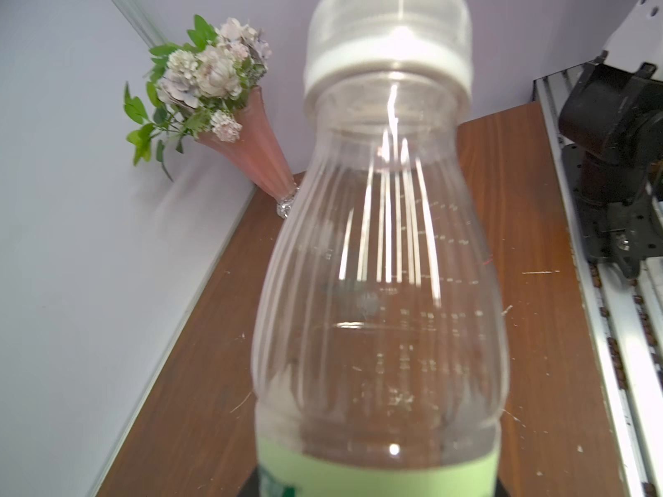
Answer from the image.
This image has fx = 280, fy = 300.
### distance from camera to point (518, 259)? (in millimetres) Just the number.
348

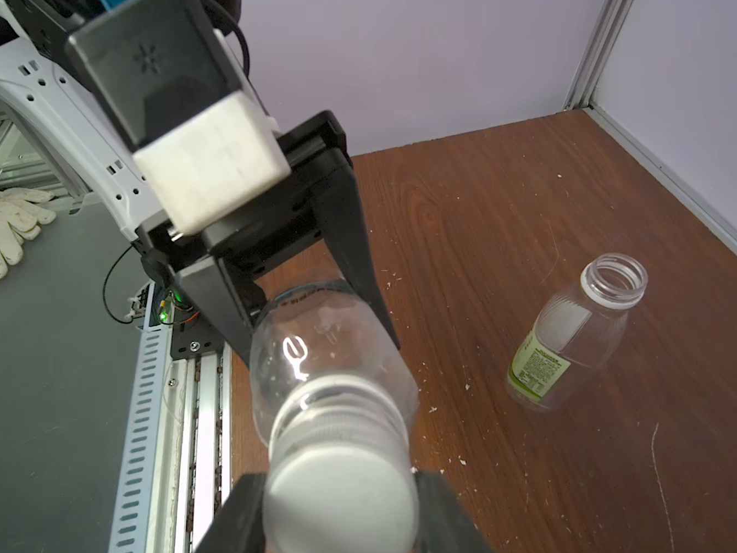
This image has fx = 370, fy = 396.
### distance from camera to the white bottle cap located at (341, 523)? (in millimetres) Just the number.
90

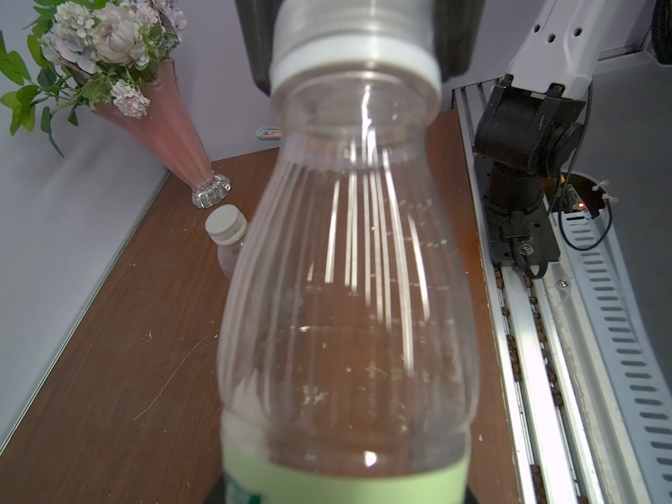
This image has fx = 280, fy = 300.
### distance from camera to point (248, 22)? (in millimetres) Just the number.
69

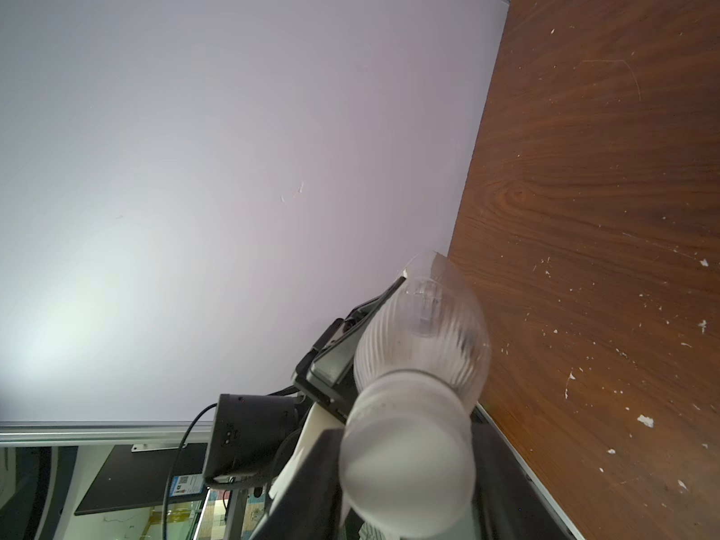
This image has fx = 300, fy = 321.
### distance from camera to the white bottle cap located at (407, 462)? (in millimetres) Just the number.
79

